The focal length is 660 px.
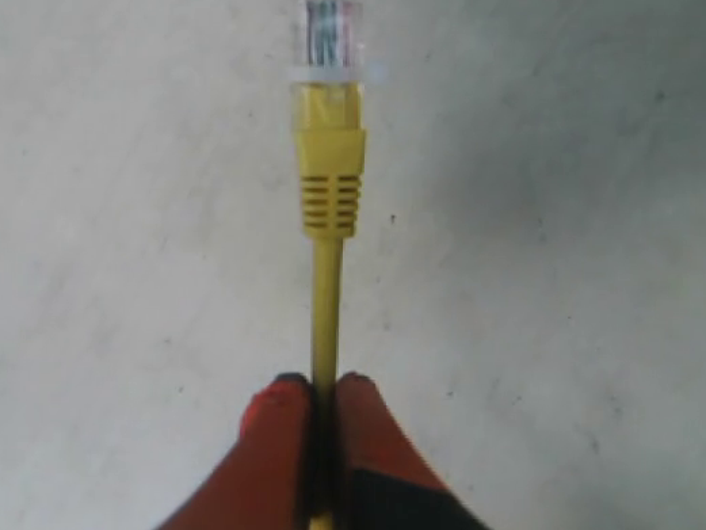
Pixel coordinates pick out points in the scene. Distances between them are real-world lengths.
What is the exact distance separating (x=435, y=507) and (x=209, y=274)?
4.68 inches

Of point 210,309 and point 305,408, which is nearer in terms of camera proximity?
point 305,408

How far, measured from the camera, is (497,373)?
18.3 cm

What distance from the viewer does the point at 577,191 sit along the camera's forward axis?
18.0 cm

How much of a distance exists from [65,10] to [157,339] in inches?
3.76

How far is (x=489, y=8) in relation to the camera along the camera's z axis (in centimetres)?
17.8

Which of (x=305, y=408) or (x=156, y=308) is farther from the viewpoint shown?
(x=156, y=308)

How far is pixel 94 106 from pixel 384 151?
3.22 inches

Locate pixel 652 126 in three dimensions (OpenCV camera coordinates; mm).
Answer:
(78, -36, 179)

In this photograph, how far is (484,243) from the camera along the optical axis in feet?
0.595

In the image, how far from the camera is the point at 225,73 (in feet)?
0.594

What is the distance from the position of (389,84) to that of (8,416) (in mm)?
141

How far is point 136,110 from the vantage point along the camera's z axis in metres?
0.182

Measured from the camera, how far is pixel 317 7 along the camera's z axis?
0.308 feet

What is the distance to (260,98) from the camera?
0.181 metres

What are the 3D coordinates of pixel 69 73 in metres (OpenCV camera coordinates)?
(-0.079, -0.053, 0.182)

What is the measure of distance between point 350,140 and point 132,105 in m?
0.106

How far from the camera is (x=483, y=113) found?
18.0cm

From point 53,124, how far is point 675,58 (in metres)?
0.168

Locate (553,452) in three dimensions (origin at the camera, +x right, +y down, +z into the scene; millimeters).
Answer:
(53, 50, 183)

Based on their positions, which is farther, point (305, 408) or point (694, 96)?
point (694, 96)
